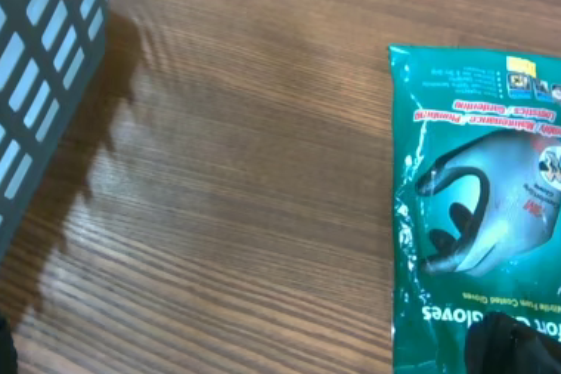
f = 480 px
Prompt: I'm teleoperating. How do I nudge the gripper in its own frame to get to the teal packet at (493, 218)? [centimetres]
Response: right: 15.4; down: 8.6; forward: 18.4

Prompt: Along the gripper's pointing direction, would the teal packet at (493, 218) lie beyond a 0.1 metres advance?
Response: Yes

